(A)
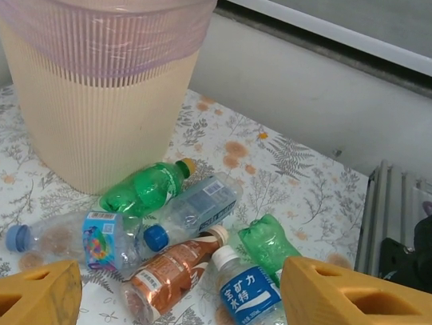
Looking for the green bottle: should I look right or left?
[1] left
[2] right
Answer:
[1]
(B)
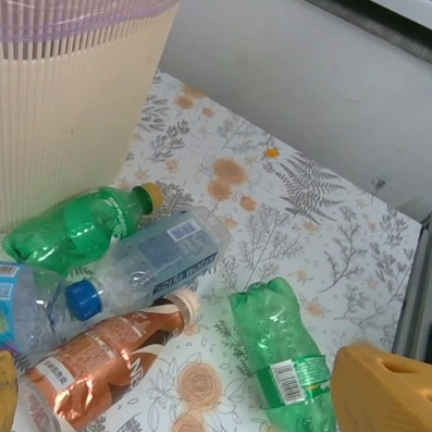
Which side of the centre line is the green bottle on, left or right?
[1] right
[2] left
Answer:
[1]
